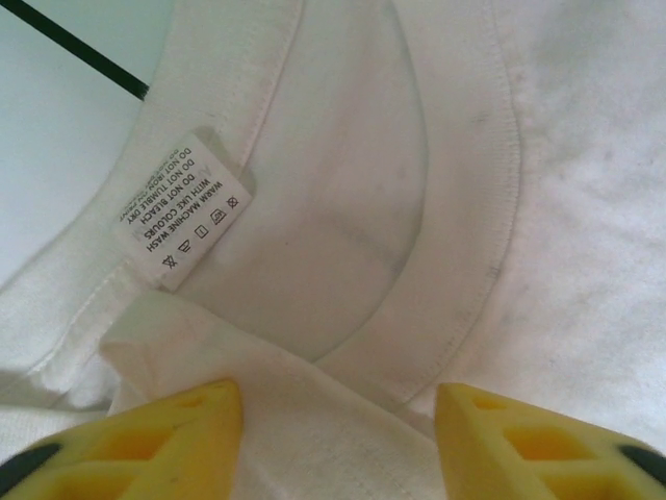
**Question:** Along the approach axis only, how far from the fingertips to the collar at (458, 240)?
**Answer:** Counting only the direction the gripper points, the collar at (458, 240) is ahead of the jaw tips by 26mm.

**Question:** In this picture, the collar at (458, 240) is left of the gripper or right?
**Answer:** From the hand's current position, the collar at (458, 240) is to the right.

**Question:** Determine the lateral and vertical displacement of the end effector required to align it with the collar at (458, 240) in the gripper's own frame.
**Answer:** The sideways and vertical offset from the gripper's axis to the collar at (458, 240) is 31mm right and 29mm up.

